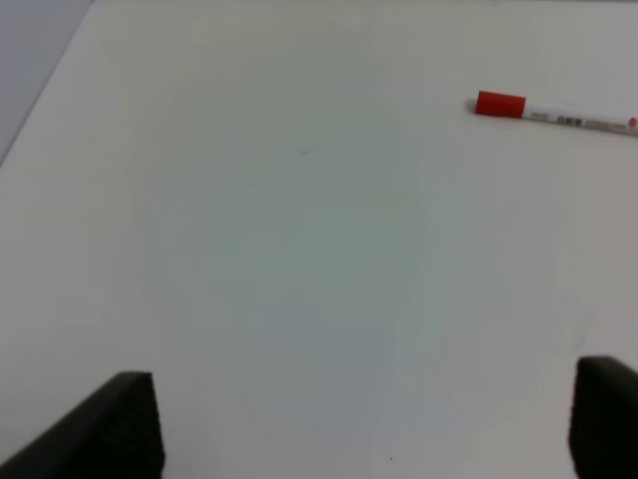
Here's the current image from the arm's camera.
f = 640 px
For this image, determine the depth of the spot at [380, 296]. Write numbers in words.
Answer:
Seventeen inches.
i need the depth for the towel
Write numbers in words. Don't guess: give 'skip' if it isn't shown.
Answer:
skip
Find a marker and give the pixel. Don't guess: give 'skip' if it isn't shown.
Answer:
[565, 114]
